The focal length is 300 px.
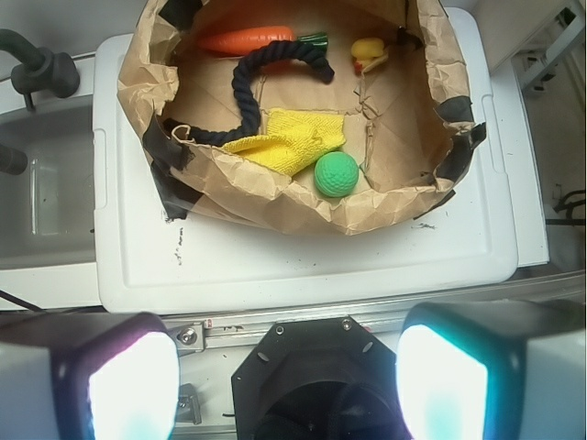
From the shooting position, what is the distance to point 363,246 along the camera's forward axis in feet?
0.919

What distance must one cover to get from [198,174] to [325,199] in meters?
0.123

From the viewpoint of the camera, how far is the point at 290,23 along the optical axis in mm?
282

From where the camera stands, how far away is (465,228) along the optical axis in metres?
0.281

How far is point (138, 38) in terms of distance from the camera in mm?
199

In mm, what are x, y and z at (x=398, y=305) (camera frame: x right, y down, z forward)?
(110, 75, 276)

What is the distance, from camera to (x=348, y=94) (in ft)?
0.973

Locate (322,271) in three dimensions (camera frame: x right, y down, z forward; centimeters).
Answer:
(4.0, 4.4, 27.9)

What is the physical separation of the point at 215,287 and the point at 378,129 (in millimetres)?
217

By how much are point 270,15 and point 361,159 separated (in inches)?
6.39

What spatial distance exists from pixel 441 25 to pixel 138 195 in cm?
28.5

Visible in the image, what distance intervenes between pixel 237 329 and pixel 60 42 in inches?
13.66

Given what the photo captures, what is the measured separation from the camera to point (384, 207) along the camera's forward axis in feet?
0.629

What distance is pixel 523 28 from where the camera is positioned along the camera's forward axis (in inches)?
9.32

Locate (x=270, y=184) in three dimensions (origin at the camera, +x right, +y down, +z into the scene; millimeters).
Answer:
(-5, -25, 189)

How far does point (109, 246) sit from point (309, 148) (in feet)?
0.686

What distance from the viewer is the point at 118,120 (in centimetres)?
29.2

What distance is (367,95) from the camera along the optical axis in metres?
0.295
